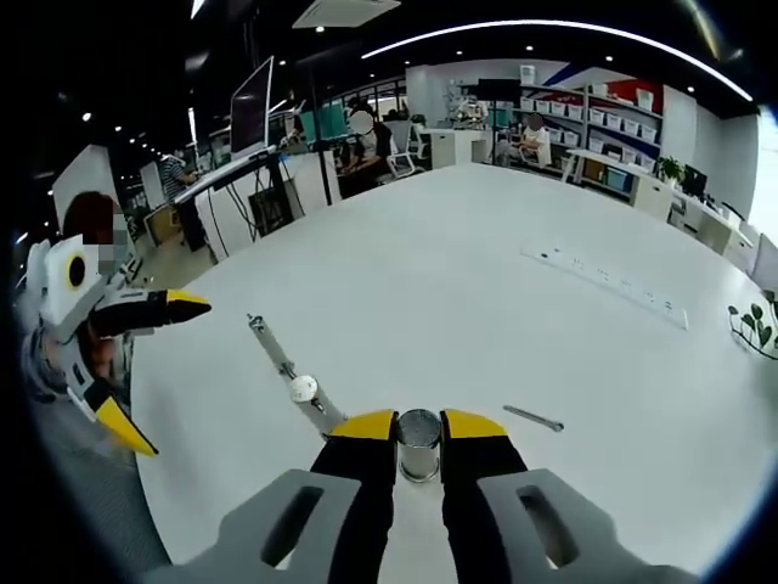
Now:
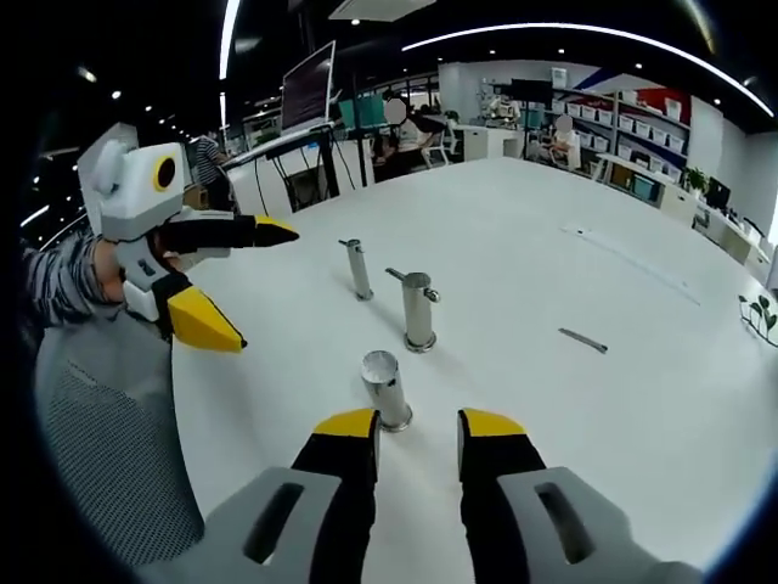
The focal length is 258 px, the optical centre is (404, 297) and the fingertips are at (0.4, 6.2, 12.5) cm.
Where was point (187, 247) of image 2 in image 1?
[117, 330]
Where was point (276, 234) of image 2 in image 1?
[189, 307]
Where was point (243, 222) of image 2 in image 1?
[155, 301]
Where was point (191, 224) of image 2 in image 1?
[113, 309]
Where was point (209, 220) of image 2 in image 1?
[127, 303]
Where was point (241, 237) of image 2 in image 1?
[158, 316]
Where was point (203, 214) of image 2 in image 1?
[123, 296]
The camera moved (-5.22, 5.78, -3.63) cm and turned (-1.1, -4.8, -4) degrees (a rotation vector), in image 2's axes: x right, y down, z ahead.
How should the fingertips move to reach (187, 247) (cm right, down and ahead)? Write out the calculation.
In image 1: (117, 330)
Lens distortion: too large to triangulate
Depth by eye ≈ 16.1 cm
Right of the camera ≈ -18.8 cm
Down from the camera ≈ -4.3 cm
Offset = (right, down, depth) - fingertips = (-18.8, -4.3, 16.1) - (0.4, 6.2, 12.5) = (-19.2, -10.5, 3.6) cm
If I closed now, would that point be between the fingertips? no
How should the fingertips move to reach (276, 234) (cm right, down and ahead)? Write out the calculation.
In image 1: (189, 307)
Lens distortion: too large to triangulate
Depth by eye ≈ 21.9 cm
Right of the camera ≈ -12.2 cm
Down from the camera ≈ -6.0 cm
Offset = (right, down, depth) - fingertips = (-12.2, -6.0, 21.9) - (0.4, 6.2, 12.5) = (-12.6, -12.2, 9.4) cm
If I closed now, would that point be between the fingertips? no
